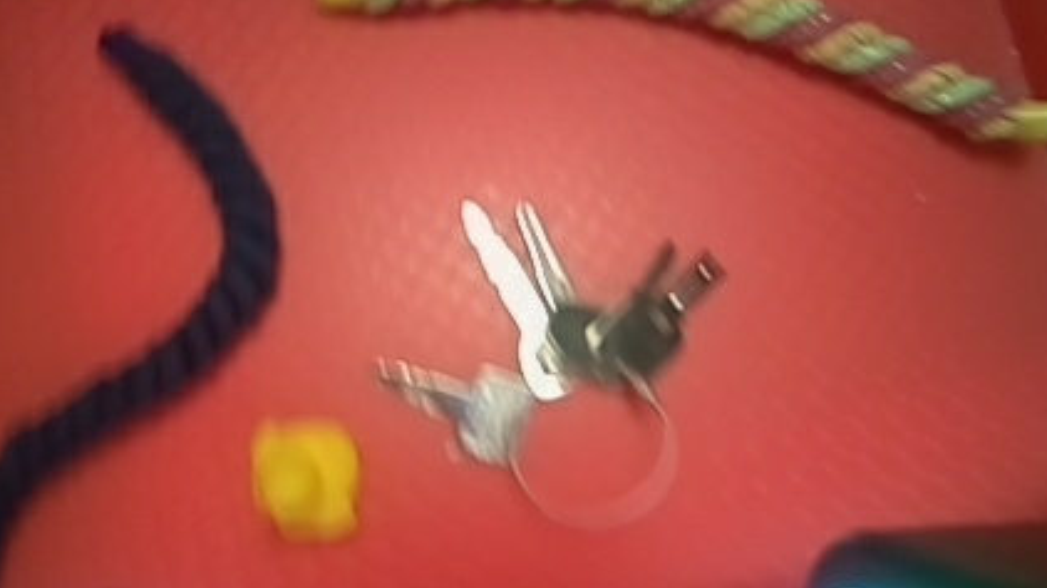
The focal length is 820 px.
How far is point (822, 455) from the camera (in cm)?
24.6
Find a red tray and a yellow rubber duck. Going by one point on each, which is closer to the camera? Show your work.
Red tray: pixel (936, 338), depth ≈ 25.0 cm
Yellow rubber duck: pixel (303, 462), depth ≈ 22.6 cm
Depths: 22.6 < 25.0
Answer: yellow rubber duck
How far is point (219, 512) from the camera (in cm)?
24.1
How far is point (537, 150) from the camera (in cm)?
25.4
